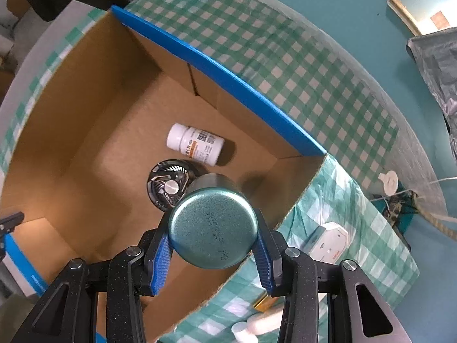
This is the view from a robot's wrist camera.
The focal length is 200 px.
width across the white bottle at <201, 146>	31 mm.
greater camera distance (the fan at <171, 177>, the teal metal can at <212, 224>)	The fan.
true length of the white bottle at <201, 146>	57 mm.
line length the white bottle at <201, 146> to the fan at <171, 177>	45 mm.
